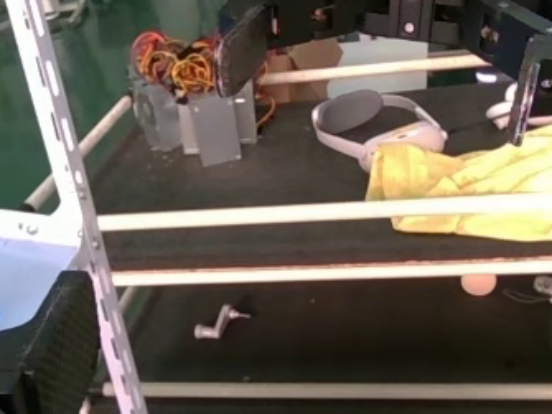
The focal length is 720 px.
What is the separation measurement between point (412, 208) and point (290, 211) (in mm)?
202

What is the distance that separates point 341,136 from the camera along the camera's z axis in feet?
4.963

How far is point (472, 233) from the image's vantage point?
46.38 inches

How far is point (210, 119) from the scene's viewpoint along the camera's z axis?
158.8 centimetres

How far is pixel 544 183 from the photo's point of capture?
3.689 feet

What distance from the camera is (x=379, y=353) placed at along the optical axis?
1.523m

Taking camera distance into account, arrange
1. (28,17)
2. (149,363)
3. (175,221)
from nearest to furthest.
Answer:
(28,17)
(175,221)
(149,363)

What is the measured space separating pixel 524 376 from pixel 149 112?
1.027m

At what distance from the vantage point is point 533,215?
1127 millimetres

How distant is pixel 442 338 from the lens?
154.8 centimetres

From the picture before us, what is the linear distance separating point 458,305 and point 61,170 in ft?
3.910

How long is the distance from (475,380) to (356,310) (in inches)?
13.70

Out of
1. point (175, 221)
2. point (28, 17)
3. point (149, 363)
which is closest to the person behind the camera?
point (28, 17)

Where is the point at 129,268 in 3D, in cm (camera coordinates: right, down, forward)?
(-25.9, 10.9, 126.5)

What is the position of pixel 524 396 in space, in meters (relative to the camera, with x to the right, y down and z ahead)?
(0.472, 0.361, 1.333)

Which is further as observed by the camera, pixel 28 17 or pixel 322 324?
pixel 322 324

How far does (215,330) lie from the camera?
1630 millimetres

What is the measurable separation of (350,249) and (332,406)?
1.191 feet

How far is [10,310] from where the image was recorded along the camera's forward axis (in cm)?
62.0

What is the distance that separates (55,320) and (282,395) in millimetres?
1326

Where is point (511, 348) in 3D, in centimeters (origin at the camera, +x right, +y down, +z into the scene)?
(49.8, 30.1, 149.4)

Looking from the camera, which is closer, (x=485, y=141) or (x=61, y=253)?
(x=61, y=253)

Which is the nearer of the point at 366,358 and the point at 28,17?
the point at 28,17
